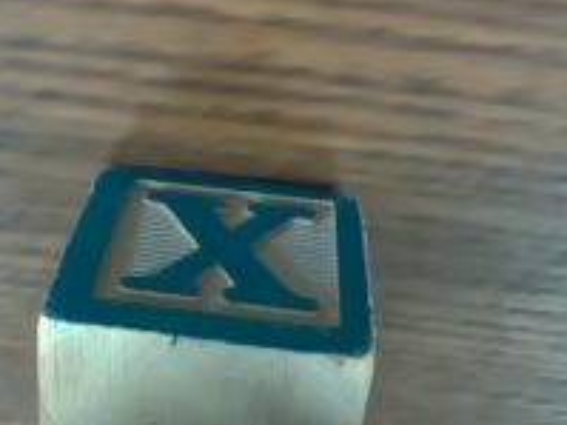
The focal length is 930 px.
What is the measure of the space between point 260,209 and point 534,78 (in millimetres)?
32

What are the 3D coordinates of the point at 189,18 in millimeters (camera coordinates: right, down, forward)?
(-10, -20, 96)

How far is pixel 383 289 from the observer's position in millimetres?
115

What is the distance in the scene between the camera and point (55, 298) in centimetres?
8.4

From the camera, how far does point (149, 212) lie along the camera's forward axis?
97 millimetres

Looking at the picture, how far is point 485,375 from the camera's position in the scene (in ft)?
0.40

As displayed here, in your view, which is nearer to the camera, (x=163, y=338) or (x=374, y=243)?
(x=163, y=338)

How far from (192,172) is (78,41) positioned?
2.0cm

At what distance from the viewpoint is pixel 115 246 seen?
91 mm

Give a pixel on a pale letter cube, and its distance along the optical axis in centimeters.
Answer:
(209, 375), 8.3 centimeters

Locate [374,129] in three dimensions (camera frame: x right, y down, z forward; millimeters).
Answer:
(10, -9, 104)

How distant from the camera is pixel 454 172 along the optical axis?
0.11 m

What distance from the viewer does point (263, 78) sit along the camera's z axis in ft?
0.33

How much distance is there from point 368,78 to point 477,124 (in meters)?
0.01

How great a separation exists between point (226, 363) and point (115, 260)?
16mm

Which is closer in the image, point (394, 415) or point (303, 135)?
point (303, 135)

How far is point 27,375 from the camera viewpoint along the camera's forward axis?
4.73 inches

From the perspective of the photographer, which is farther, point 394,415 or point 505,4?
point 394,415
